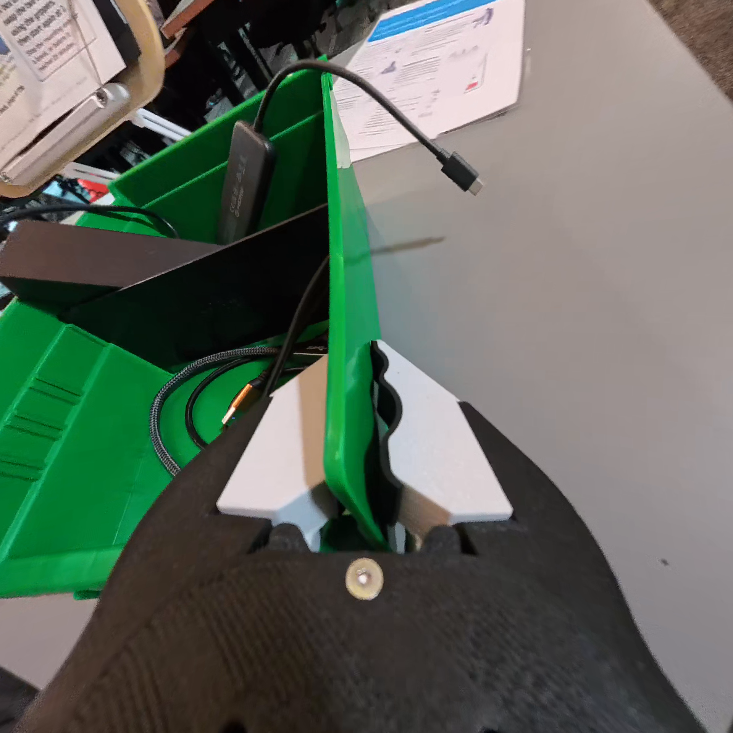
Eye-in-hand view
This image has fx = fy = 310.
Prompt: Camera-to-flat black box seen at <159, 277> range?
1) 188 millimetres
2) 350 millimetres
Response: 1

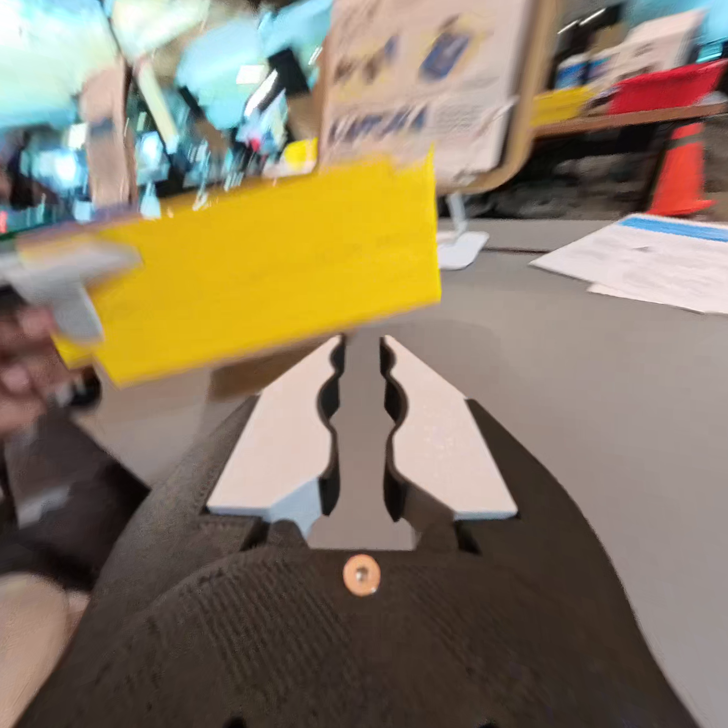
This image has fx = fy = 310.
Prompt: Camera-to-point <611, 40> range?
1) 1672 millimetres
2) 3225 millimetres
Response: 2

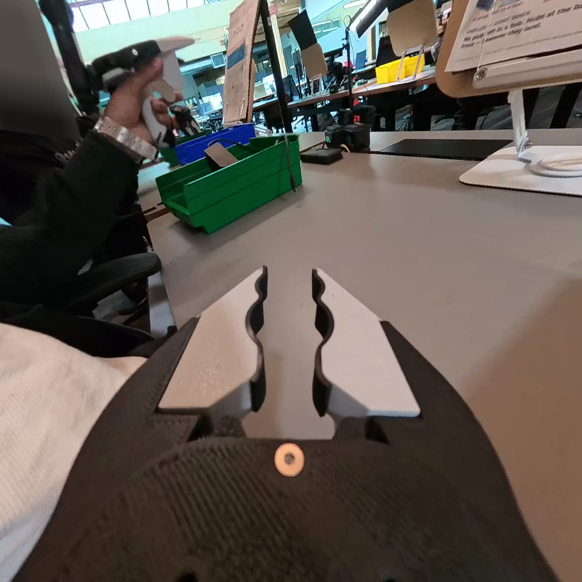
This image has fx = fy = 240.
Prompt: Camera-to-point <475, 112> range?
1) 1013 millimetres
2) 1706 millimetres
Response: 2

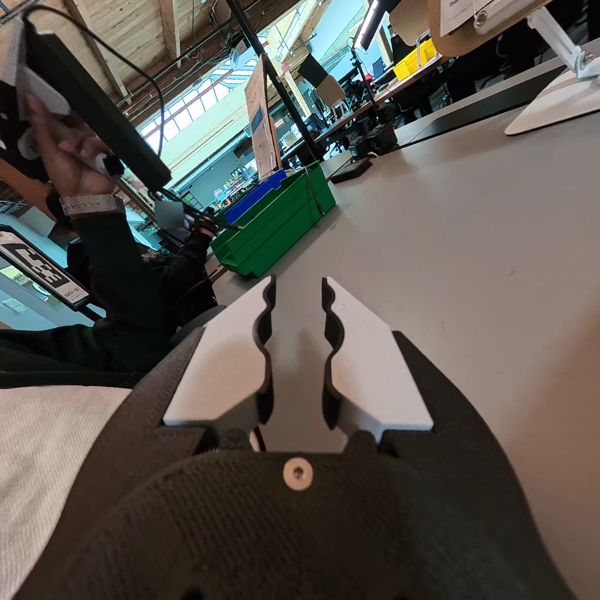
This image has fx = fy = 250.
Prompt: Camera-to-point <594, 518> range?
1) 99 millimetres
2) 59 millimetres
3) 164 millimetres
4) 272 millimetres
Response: 1

